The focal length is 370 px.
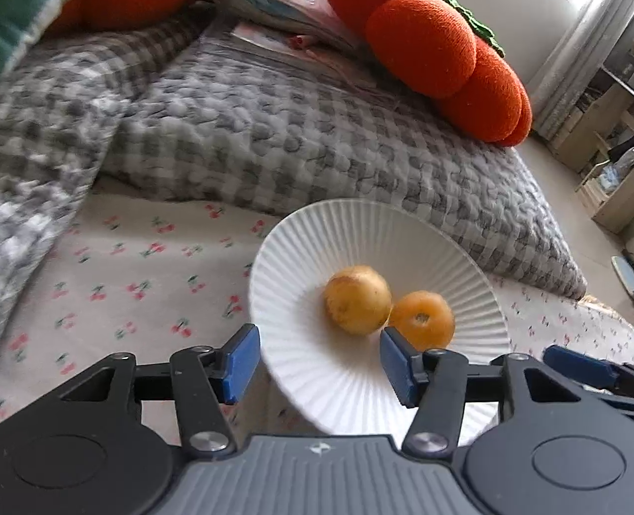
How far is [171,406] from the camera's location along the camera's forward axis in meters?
0.205

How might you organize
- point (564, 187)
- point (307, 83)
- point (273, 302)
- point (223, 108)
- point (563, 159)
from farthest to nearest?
point (563, 159), point (564, 187), point (307, 83), point (223, 108), point (273, 302)

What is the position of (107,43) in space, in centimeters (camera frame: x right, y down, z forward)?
(-22.8, -23.0, 30.5)

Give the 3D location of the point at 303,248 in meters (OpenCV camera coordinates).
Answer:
(-0.010, -0.006, 0.277)

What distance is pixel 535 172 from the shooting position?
1657 millimetres

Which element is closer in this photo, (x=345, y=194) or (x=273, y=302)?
(x=273, y=302)

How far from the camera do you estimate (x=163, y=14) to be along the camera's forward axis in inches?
14.77

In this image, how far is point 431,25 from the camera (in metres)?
0.318

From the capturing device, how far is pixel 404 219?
322 millimetres

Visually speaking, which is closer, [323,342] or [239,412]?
[239,412]

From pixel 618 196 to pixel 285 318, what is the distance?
2051 mm

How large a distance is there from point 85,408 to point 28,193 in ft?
0.804

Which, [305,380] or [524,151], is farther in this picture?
[524,151]

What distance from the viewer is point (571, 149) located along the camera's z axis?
1.890 m

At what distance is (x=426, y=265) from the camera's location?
1.035 feet

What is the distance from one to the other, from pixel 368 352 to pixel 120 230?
0.712 feet

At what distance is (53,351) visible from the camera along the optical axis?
0.194 metres

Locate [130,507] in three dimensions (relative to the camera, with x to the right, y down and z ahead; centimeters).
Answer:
(-2.9, 3.9, 4.2)

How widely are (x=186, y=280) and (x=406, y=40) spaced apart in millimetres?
316

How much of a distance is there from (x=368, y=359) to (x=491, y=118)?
31.6cm

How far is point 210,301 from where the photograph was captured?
260mm

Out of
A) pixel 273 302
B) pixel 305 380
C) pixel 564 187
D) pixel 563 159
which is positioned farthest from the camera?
pixel 563 159

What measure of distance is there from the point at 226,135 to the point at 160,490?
11.13 inches
